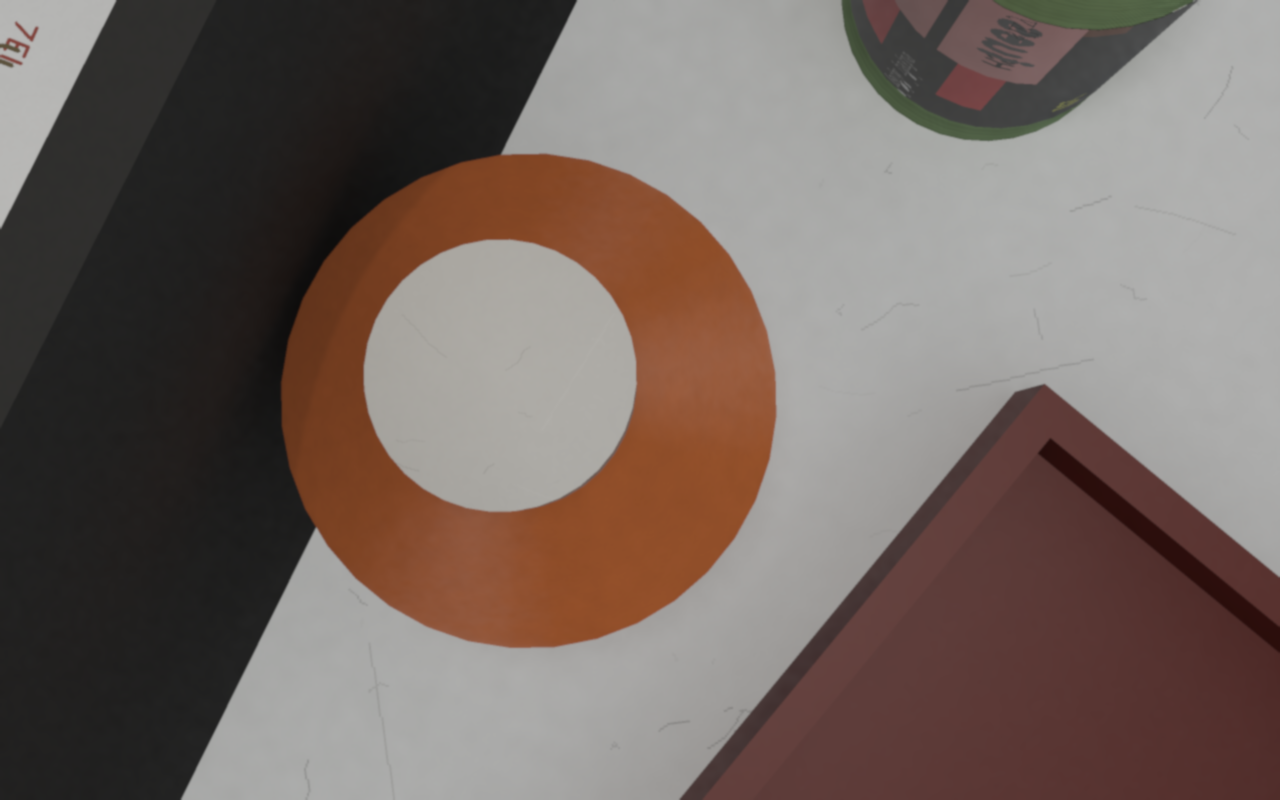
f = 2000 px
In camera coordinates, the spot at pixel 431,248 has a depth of 25.4 cm.
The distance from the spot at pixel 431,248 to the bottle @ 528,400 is 4.3 cm.
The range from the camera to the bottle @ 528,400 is 21.9 cm.
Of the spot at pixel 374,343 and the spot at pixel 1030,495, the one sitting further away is the spot at pixel 1030,495.
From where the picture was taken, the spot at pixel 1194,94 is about 40.8 cm away.
